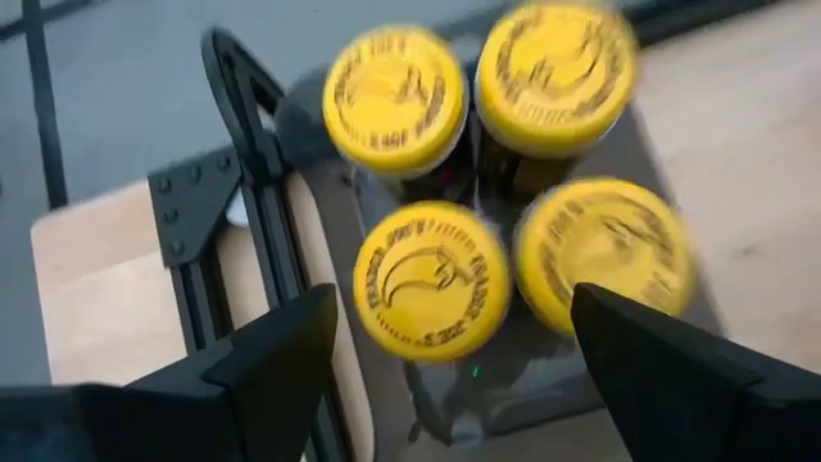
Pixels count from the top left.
Prompt: Hey, how wide's the yellow-lidded jar at (431,271), in mm?
Response: 46

